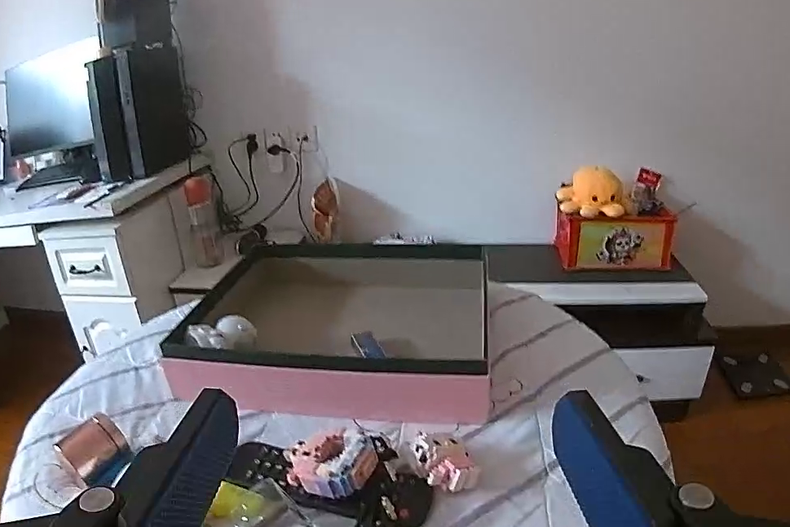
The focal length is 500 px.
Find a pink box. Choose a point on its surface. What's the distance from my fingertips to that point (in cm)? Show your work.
Where the fingertips would meet: pixel (395, 406), depth: about 12.9 cm
Pink box: pixel (422, 298), depth: about 55.6 cm
Forward = object depth - fingertip depth = 55.6 - 12.9 = 42.7 cm
Right of the fingertips: about 3.4 cm
Down from the fingertips: about -0.1 cm
Distance = sqrt(forward^2 + right^2 + down^2) = sqrt(42.7^2 + 3.4^2 + (-0.1)^2) = 42.8 cm
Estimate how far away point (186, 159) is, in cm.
143.4
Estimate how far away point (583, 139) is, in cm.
135.8
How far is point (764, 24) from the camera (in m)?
1.114
